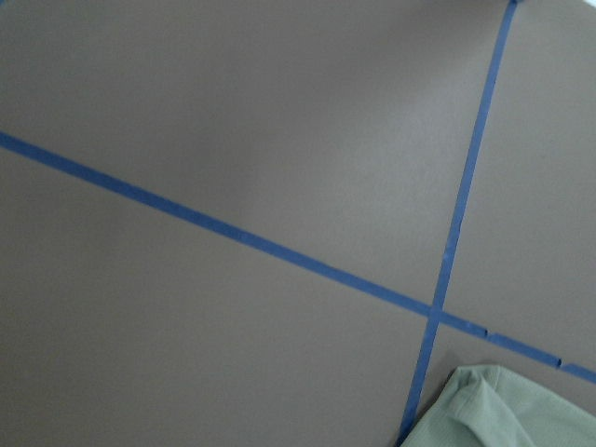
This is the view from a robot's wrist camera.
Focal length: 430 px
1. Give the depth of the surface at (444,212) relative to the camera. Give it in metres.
0.369 m
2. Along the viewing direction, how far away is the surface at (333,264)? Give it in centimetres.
33.5 cm
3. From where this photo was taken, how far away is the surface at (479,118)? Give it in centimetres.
40.2 cm
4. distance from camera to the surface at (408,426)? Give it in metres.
0.322 m
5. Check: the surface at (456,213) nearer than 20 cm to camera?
nope
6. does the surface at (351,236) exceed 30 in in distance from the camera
nope
